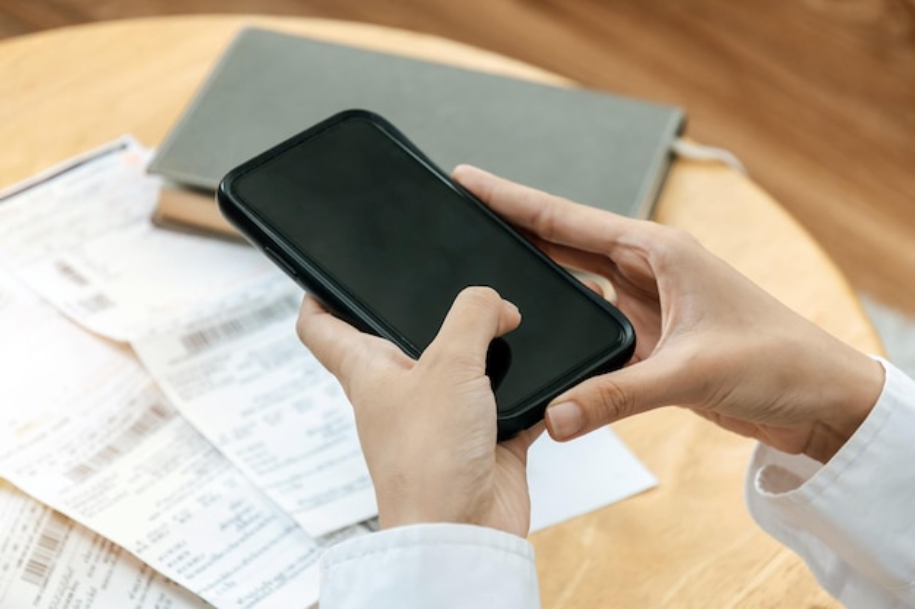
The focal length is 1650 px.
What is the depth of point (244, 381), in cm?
60.4
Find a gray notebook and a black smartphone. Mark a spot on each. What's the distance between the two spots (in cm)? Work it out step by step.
Gray notebook: pixel (430, 116), depth ≈ 67.5 cm
Black smartphone: pixel (418, 256), depth ≈ 55.1 cm
Gap in the image plane ≈ 6.1 cm
Depth gap = 67.5 − 55.1 = 12.4 cm
Total distance = √(gap in the image plane² + depth gap²) = √(6.1² + 12.4²) = 13.8 cm
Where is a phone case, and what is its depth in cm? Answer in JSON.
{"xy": [380, 326], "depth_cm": 53.1}
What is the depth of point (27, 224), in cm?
65.4
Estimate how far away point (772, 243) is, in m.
0.65
